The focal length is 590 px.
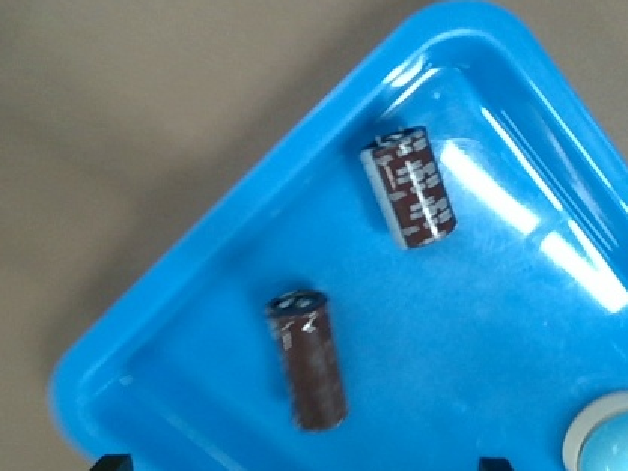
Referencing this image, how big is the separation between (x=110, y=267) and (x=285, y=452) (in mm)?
131

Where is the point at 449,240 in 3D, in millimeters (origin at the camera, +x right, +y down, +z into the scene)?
(65, 2, 279)

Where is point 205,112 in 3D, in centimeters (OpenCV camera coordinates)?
(-4.7, -5.3, 25.9)

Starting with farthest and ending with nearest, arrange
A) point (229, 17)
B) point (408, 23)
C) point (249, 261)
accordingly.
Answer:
1. point (249, 261)
2. point (229, 17)
3. point (408, 23)

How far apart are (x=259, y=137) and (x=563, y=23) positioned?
144 millimetres

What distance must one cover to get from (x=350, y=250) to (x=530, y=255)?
90mm

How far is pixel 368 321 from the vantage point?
0.288m

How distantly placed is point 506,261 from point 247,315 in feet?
0.425

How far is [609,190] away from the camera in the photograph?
24.6 centimetres

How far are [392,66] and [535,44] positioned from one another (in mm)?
57

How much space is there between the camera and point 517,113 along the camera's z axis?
254mm

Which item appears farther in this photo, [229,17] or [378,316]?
[378,316]

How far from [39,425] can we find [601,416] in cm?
29.0

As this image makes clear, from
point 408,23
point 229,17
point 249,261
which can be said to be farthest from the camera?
point 249,261

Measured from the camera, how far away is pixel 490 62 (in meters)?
0.239

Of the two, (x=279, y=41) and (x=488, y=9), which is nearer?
(x=488, y=9)

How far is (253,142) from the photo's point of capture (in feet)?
0.864

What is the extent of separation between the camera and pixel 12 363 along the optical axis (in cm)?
28.3

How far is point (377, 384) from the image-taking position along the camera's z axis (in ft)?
0.975

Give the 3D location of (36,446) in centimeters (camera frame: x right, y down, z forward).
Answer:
(-14.0, 10.7, 29.5)

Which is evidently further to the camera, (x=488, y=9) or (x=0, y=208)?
(x=0, y=208)

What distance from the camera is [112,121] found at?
0.845ft

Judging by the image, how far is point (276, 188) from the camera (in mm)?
237
